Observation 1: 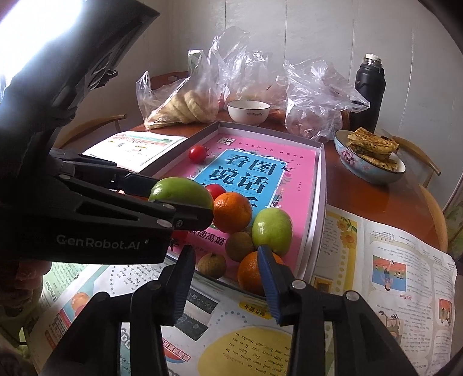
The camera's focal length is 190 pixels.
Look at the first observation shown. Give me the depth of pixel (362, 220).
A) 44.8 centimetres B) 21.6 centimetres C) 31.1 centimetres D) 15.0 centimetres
B) 21.6 centimetres
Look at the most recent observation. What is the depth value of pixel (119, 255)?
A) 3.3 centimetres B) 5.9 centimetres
B) 5.9 centimetres
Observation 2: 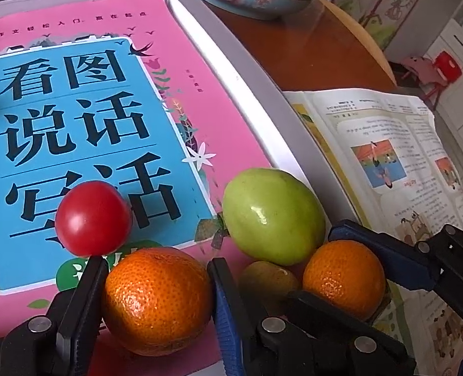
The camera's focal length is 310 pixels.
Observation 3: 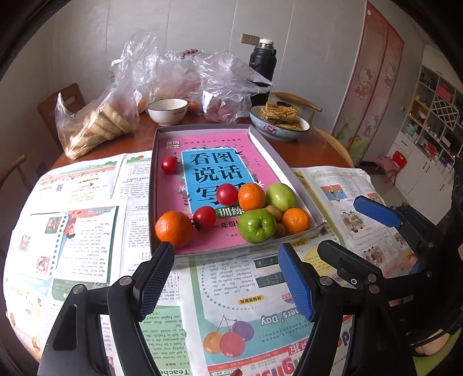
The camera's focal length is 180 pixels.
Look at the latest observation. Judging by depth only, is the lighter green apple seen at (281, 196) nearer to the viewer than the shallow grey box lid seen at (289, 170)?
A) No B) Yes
B) Yes
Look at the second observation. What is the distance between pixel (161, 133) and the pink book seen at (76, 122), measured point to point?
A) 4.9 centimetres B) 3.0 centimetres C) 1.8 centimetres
A) 4.9 centimetres
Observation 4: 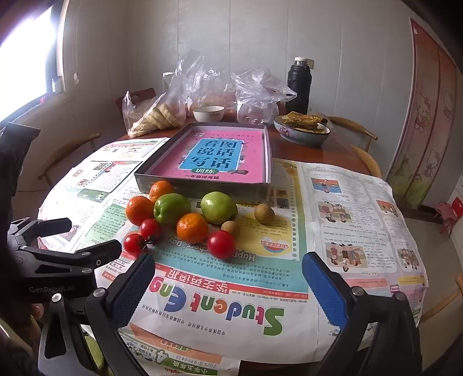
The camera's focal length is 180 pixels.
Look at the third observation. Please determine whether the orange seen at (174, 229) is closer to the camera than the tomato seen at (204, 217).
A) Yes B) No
A) Yes
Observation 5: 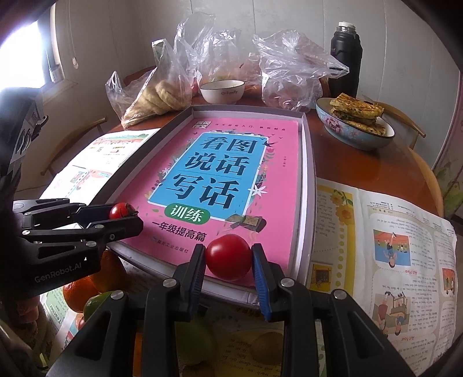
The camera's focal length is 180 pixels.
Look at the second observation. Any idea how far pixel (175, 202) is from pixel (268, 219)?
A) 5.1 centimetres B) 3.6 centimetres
A) 5.1 centimetres
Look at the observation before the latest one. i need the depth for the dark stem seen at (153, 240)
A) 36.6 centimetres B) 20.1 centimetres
B) 20.1 centimetres
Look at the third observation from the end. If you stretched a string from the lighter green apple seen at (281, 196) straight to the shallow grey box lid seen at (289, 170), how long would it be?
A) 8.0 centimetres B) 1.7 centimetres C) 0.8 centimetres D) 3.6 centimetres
A) 8.0 centimetres
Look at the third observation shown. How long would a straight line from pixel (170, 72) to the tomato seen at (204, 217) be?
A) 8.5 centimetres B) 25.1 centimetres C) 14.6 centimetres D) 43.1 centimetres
D) 43.1 centimetres
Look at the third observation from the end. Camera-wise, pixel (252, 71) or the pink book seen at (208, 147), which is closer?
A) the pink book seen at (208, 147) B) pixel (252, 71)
A) the pink book seen at (208, 147)
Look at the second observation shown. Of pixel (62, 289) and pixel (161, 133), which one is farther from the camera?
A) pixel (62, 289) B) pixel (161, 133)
B) pixel (161, 133)
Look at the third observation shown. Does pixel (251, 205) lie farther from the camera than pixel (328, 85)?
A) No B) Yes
A) No
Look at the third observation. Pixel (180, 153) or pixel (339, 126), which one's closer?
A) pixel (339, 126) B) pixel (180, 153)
B) pixel (180, 153)
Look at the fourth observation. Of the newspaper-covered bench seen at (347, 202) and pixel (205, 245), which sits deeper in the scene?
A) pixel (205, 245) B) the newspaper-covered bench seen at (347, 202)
B) the newspaper-covered bench seen at (347, 202)
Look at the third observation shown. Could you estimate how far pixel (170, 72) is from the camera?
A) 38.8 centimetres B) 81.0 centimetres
A) 38.8 centimetres
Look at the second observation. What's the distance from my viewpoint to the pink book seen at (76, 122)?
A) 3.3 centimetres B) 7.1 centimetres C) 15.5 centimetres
C) 15.5 centimetres
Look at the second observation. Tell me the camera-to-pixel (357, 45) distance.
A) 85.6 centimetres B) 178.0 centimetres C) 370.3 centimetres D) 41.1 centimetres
D) 41.1 centimetres
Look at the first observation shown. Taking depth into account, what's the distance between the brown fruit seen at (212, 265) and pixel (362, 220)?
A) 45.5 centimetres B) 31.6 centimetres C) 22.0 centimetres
C) 22.0 centimetres
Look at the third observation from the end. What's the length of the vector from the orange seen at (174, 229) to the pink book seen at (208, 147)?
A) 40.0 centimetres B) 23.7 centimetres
B) 23.7 centimetres
